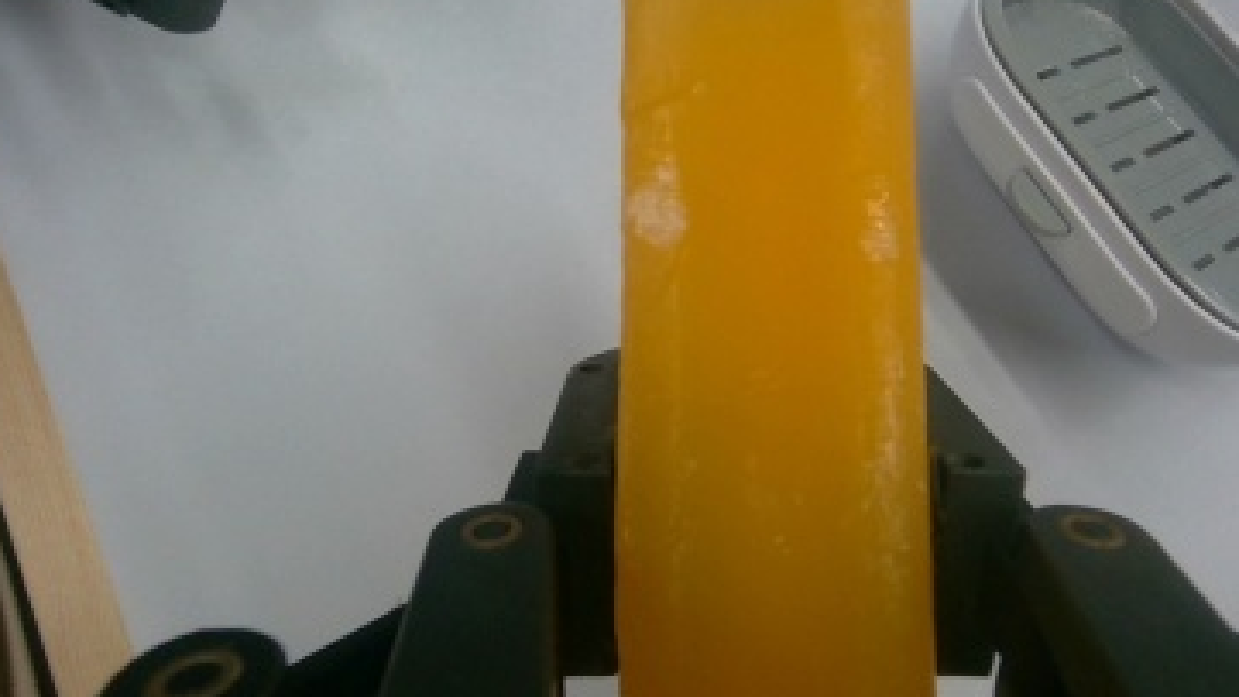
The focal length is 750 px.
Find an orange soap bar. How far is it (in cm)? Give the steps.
Position in the image: (770, 351)
Endpoints: (619, 367), (921, 367)
Apparent span = 921 − 619 = 302 px
Real span ≈ 3.0 cm
Distance from the camera = focal length × real span ÷ apparent span = 750 × 3.0 ÷ 302 = 7.5 cm
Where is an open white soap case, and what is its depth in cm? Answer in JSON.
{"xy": [1182, 163], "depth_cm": 20.7}
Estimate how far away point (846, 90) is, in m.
0.075
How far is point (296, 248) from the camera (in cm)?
22.7
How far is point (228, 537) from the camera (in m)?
0.204
